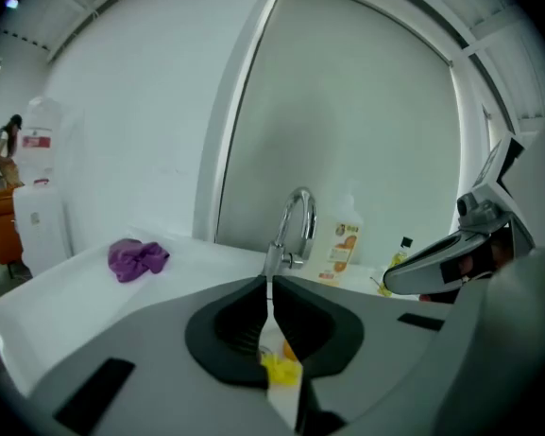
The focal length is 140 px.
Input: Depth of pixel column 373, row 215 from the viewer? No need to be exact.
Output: ~0.56 meters
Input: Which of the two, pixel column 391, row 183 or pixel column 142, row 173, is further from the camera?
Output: pixel column 391, row 183
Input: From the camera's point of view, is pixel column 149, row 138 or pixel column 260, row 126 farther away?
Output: pixel column 260, row 126
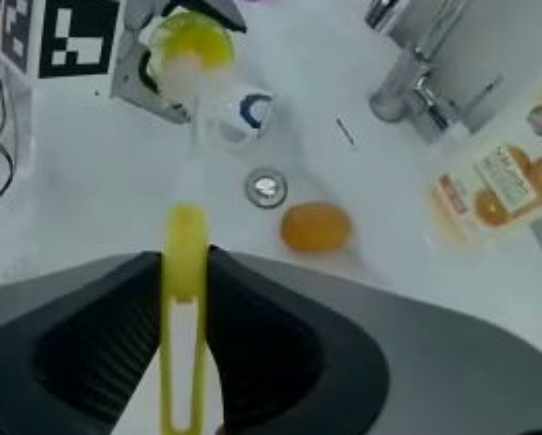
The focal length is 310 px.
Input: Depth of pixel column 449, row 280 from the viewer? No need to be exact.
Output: ~0.37 meters
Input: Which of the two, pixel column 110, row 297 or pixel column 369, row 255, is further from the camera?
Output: pixel column 369, row 255
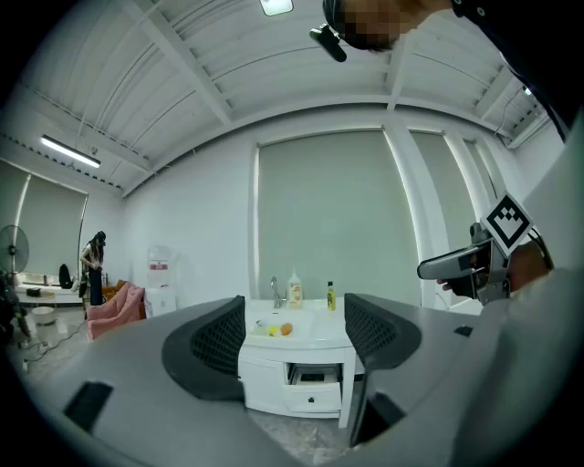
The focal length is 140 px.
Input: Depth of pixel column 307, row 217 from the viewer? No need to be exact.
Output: ~1.28 meters
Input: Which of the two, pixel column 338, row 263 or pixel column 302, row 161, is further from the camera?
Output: pixel column 302, row 161
